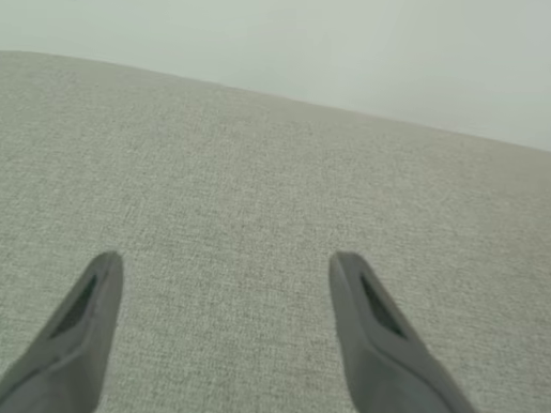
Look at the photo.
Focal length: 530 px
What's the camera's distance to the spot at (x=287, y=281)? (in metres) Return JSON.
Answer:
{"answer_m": 0.220}
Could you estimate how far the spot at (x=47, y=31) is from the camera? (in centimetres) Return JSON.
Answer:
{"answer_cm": 55.0}
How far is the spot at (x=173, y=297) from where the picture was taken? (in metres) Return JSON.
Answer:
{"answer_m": 0.199}
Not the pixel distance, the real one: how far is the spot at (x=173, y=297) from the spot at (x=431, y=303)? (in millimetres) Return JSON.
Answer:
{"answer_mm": 108}
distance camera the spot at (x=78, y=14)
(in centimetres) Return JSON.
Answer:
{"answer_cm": 54.3}
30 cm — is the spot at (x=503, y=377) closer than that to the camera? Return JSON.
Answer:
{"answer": true}
